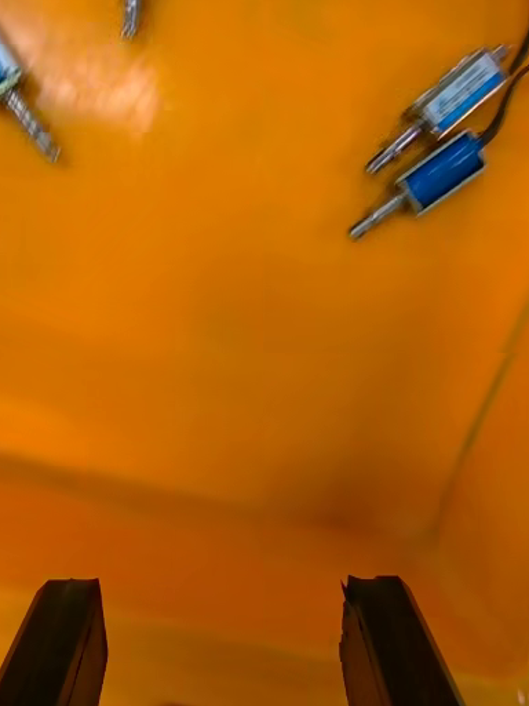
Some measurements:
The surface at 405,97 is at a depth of 19.1 cm.
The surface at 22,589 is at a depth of 15.3 cm.
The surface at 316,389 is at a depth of 21.6 cm.
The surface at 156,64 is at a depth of 17.5 cm.
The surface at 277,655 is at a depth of 17.0 cm.
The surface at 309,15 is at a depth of 17.9 cm.
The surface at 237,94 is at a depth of 18.2 cm.
